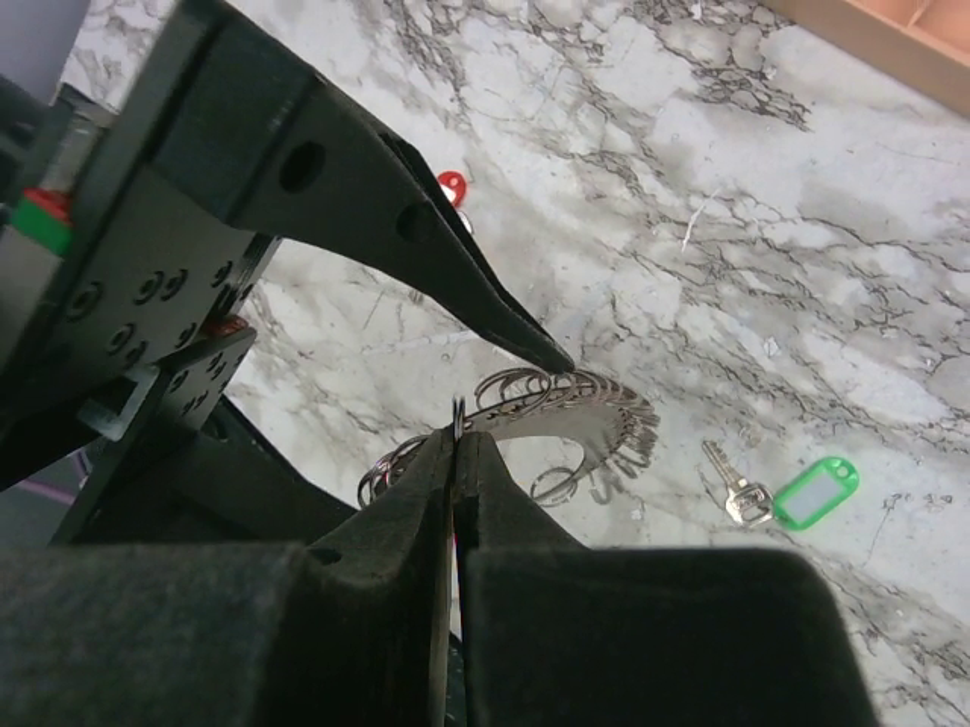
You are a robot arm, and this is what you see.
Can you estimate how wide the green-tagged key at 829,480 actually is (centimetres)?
2.4

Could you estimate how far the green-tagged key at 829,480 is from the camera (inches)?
12.4

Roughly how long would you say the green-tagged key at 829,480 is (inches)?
1.9

